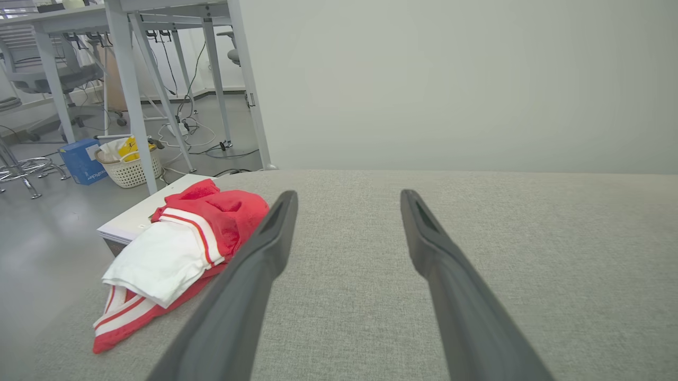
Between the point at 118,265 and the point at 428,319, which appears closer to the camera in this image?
the point at 428,319

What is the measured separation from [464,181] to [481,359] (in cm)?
41.3

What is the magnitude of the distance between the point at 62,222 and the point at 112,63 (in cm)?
160.5

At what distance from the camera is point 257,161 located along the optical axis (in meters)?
1.45

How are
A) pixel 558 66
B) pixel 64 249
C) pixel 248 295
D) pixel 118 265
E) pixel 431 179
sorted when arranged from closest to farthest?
1. pixel 248 295
2. pixel 118 265
3. pixel 431 179
4. pixel 558 66
5. pixel 64 249

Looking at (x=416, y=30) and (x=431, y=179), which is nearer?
(x=431, y=179)

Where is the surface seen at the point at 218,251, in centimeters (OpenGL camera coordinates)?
(-11.5, -6.7, -24.6)

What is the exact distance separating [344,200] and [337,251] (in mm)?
103

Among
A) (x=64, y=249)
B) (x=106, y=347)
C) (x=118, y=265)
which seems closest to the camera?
(x=106, y=347)

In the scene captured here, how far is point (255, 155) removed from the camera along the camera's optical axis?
4.963ft

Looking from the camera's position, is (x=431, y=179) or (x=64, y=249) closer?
(x=431, y=179)

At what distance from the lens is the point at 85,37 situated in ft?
5.94

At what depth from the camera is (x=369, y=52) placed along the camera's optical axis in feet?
1.91

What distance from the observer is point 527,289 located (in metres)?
0.24

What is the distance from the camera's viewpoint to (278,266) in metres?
0.08

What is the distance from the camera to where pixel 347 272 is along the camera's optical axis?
26.8cm

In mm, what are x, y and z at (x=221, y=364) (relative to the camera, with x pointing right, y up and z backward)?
(-24, -38, -52)

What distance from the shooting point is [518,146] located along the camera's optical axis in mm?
633

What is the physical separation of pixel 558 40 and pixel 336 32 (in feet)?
1.52

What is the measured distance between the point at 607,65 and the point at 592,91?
0.182ft

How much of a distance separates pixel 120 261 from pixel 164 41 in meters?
2.92

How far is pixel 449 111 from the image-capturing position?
620mm

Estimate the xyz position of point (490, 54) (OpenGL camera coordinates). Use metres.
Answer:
(0.325, 0.275, -0.543)
